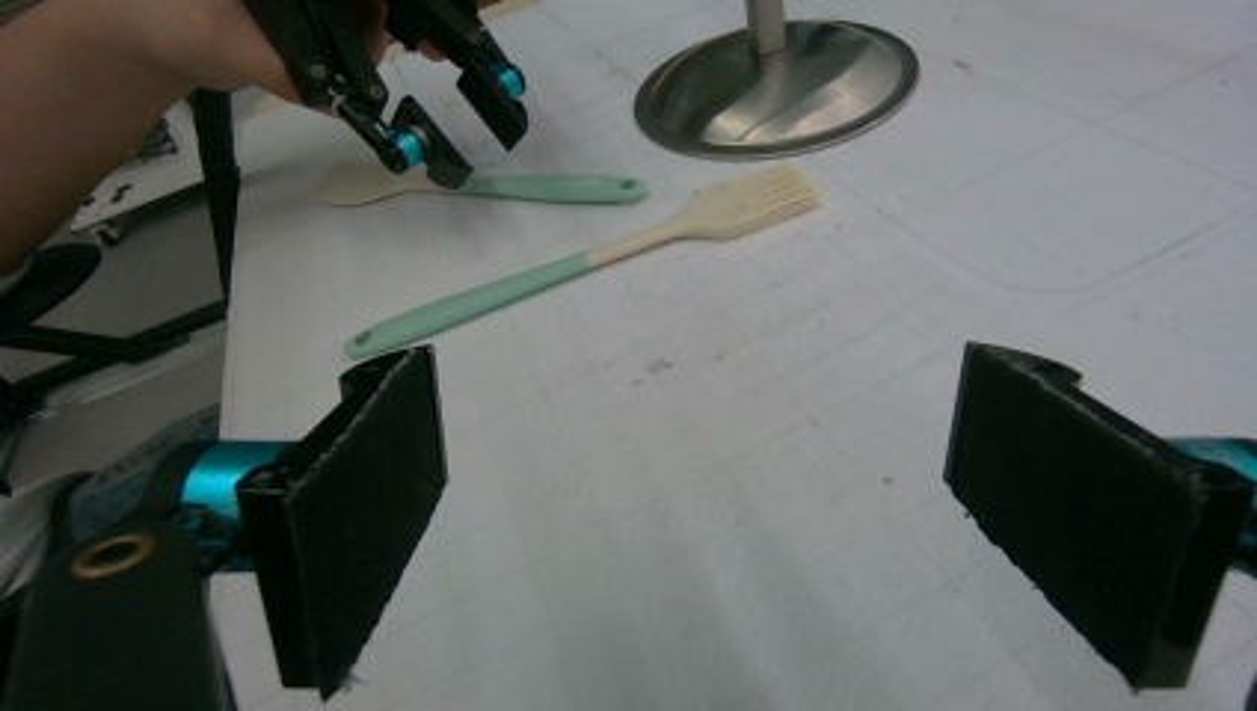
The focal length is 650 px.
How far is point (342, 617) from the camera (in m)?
0.07
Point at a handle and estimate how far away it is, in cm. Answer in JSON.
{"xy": [472, 303], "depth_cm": 26.5}
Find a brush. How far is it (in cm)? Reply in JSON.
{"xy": [736, 208], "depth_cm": 26.6}
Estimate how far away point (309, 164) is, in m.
0.40
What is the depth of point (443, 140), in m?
0.28
